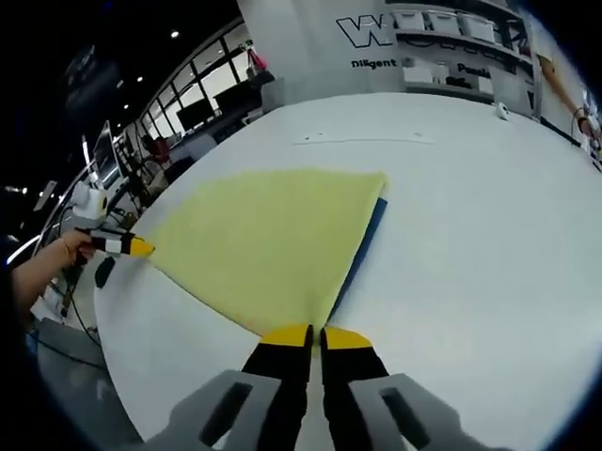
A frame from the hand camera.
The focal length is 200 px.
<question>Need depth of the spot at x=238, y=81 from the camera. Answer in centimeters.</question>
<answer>256.8 centimeters</answer>
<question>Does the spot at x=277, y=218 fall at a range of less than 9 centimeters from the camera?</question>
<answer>no</answer>
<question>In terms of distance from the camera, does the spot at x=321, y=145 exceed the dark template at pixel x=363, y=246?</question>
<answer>yes</answer>
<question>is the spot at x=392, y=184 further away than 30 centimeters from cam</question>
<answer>no</answer>
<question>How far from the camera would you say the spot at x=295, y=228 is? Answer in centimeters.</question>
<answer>18.8 centimeters</answer>
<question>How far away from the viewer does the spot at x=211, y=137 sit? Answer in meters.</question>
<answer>1.705 meters</answer>
